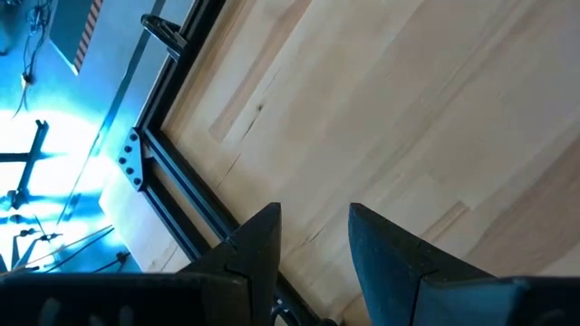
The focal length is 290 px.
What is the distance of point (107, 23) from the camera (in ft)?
6.28

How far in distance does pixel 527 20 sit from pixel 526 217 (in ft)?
0.45

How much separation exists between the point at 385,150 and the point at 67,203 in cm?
280.1

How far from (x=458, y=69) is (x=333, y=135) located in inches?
4.36

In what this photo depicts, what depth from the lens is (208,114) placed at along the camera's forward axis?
1.132 feet

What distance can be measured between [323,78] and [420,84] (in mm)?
85

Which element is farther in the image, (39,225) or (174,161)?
(39,225)

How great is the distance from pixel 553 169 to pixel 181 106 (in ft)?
1.20

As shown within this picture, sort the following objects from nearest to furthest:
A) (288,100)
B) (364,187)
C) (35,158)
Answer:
(364,187)
(288,100)
(35,158)

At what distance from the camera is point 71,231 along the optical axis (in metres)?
2.32

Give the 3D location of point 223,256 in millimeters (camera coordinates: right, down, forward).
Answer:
(-15, 21, 66)

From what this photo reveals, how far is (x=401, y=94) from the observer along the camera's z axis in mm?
241

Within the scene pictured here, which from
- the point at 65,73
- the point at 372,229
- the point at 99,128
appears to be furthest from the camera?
the point at 65,73

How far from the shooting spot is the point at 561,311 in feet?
0.12

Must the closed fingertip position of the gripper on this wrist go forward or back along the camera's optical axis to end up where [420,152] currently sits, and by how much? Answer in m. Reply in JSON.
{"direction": "forward", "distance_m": 0.127}

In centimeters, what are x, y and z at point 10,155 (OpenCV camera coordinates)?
(-260.6, -9.4, 268.8)

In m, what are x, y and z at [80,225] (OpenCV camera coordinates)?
(-1.643, 0.470, 2.253)

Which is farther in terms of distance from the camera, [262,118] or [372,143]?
[262,118]

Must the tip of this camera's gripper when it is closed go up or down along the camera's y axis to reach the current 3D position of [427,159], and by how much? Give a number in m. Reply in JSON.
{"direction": "up", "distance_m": 0.024}

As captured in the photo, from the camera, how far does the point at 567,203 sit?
0.19 metres

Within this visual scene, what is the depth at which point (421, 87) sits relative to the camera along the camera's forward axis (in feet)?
0.77

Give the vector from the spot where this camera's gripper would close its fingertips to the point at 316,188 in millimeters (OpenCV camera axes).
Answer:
(14, 3, 174)

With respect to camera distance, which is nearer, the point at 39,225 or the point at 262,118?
the point at 262,118

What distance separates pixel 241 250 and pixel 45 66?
3.12 metres

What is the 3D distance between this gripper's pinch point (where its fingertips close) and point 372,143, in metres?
0.16

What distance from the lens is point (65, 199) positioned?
7.634 feet

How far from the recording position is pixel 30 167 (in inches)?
101.97
